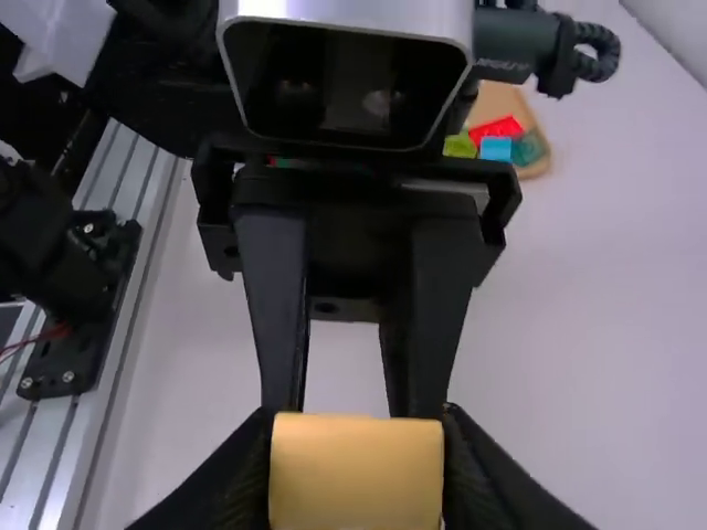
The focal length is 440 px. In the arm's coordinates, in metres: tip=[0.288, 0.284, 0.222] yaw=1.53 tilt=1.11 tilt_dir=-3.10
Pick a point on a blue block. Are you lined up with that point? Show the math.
Blue block: pixel (497, 148)
Spot straight below the gripper: (358, 428)
Error right in the picture ≈ 0.118 m
Error up in the picture ≈ 0.358 m
Picture right, in the arm's axes = (cos(yaw), sin(yaw)) = (cos(1.53), sin(1.53)) = (0.041, 0.999)
Picture up, in the arm's axes = (-sin(yaw), cos(yaw)) = (-0.999, 0.041)
Move = error right * picture right + error up * picture up = 0.118 * (0.041, 0.999) + 0.358 * (-0.999, 0.041) = (-0.353, 0.133) m
New position = tip + move = (0.288, 0.284) + (-0.353, 0.133) = (-0.065, 0.417) m
Distance to move = sqrt((-0.353)^2 + 0.133^2) = 0.377 m
Lined up (within 0.02 m)? 0.377 >= 0.02, so no
